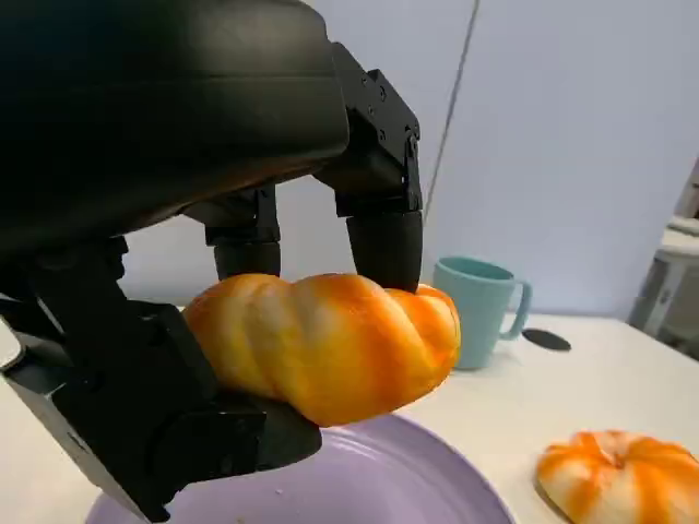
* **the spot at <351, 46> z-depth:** 42.9 centimeters
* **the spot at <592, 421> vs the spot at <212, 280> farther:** the spot at <212, 280>
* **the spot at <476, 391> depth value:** 38.6 centimeters
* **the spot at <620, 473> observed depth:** 24.9 centimeters
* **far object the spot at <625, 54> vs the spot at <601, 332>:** the spot at <601, 332>
